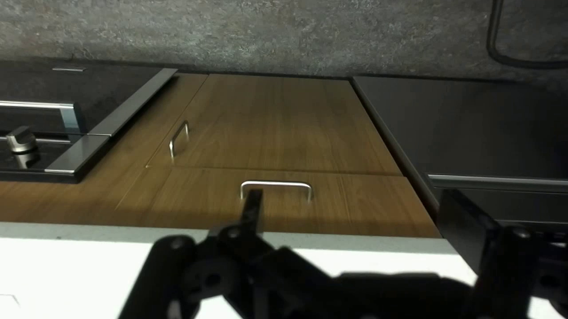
**Question:** Find the depth of the spot at [217, 237]. Give it in millimeters. Number only.
**Answer:** 115

**Question:** Straight-line distance, the spot at [87, 133] to the spot at [507, 262]? Give it in millimeters. Number only.
**Answer:** 688

**Question:** Please determine whether the spot at [507, 262] is closer to the camera than the spot at [24, 298]. True or false?
**Answer:** True.

**Question:** Distance between the spot at [439, 293] and the spot at [217, 237] please
Give it in millimeters. Number only.
**Answer:** 71

**Question:** Where along the depth axis is the spot at [276, 253], counting from the camera? Give it in millimeters. Number only.
**Answer:** 97

